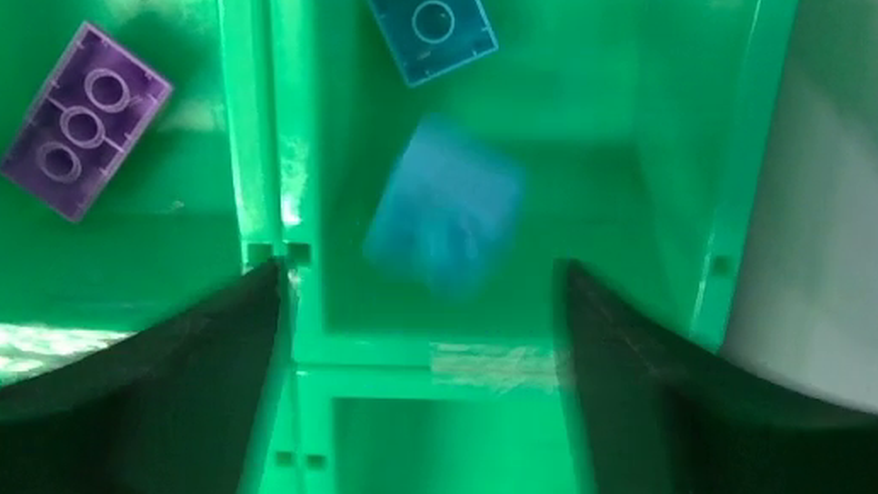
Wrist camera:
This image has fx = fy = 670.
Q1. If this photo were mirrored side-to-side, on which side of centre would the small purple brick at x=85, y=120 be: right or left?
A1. Right.

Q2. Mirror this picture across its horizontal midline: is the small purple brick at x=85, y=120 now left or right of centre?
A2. Left.

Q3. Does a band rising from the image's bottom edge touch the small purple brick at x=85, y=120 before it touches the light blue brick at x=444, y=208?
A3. No.

